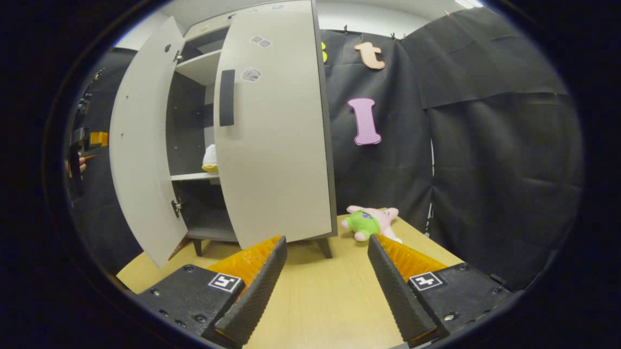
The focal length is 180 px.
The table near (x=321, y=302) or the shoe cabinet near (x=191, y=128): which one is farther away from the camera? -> The shoe cabinet.
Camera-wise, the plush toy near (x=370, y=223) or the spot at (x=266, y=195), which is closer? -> The spot at (x=266, y=195).
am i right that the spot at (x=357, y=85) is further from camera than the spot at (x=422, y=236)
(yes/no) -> Yes.
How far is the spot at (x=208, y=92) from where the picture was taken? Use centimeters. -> 64.2 cm.
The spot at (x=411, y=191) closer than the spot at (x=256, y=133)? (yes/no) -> No.
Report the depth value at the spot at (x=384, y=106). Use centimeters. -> 89.5 cm.
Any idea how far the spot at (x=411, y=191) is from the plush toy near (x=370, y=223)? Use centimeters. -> 55.7 cm.
